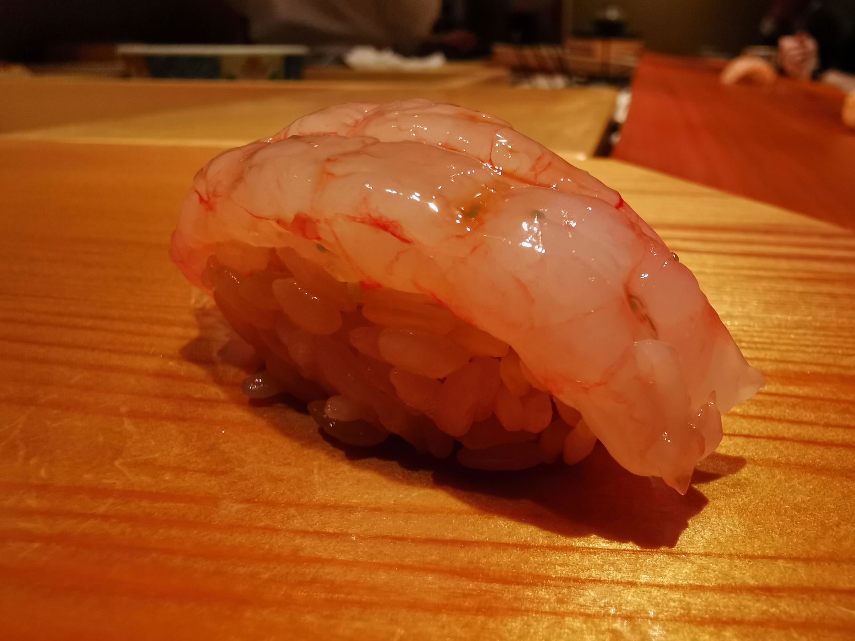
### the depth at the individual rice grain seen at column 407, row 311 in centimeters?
about 8.9 cm

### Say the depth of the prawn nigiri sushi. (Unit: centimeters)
about 8.2 cm

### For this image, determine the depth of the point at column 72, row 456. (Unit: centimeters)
about 9.1 cm

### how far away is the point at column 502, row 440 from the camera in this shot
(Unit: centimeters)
about 8.9 cm

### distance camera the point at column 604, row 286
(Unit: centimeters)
about 7.9 cm

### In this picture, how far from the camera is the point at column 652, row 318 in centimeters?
about 8.0 cm

